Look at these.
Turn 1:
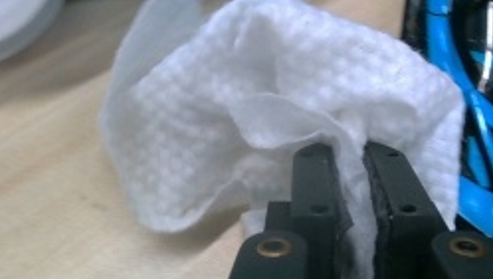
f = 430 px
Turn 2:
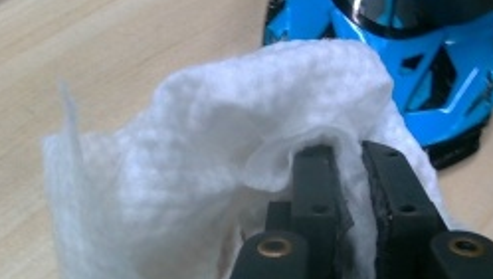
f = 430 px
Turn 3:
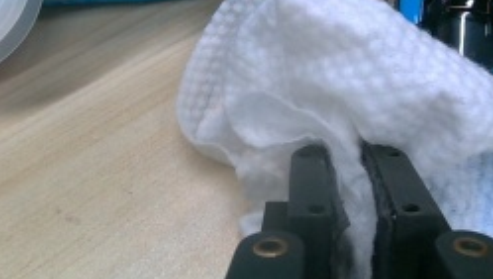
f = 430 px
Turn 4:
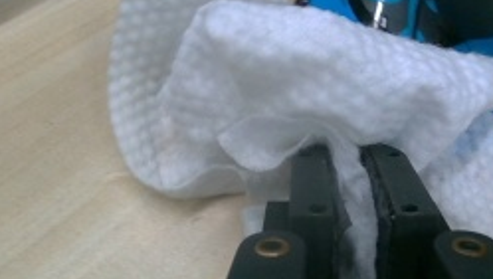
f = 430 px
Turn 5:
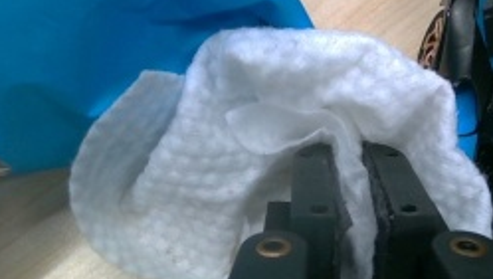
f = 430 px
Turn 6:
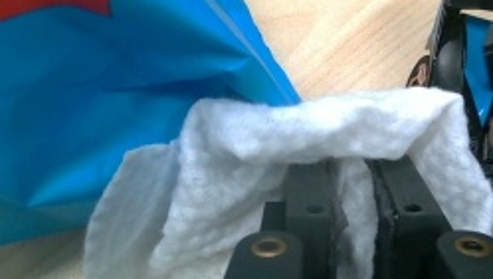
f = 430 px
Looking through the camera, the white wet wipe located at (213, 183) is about 8.2 cm away.
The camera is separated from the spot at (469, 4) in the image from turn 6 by 10.5 cm.
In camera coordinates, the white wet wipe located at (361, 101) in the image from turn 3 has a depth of 8.2 cm.
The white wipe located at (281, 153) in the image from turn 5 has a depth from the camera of 8.2 cm.
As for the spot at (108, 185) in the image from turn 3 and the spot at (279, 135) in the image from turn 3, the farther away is the spot at (108, 185) in the image from turn 3.
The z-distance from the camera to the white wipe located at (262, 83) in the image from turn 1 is 8.5 cm.
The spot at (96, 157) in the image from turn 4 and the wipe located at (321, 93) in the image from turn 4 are 6.8 cm apart.
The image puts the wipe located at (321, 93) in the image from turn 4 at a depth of 7.8 cm.
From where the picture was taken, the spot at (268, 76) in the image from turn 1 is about 8.4 cm away.
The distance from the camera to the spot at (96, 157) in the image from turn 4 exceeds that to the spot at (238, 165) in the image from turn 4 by 3.0 cm.
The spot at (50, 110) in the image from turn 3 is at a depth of 13.2 cm.
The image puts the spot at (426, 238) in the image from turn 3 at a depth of 6.4 cm.
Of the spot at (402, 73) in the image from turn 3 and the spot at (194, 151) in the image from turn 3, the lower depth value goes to the spot at (402, 73) in the image from turn 3.
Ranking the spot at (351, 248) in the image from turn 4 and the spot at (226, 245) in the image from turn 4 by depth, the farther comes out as the spot at (226, 245) in the image from turn 4.
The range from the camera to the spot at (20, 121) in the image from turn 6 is 6.9 cm.
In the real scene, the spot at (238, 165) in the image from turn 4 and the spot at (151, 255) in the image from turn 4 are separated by 3.6 cm, point to point.
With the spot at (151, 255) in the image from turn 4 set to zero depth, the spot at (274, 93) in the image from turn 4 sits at -2.7 cm.
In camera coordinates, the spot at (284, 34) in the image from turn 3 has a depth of 8.5 cm.
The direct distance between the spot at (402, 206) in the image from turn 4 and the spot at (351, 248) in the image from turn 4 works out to 1.6 cm.
